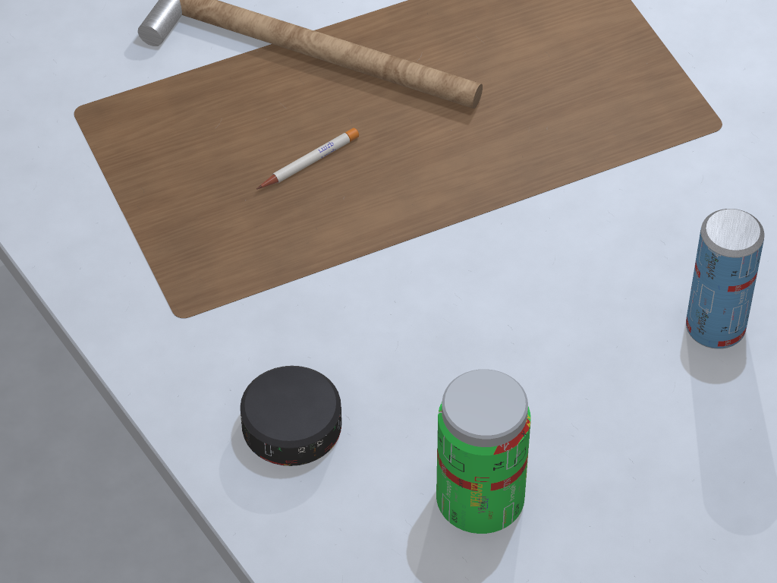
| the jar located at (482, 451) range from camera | 1.73 meters |
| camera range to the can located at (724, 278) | 1.86 meters |
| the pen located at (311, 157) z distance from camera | 2.07 meters |
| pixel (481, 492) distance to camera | 1.77 meters |
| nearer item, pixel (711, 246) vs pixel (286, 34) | pixel (711, 246) |
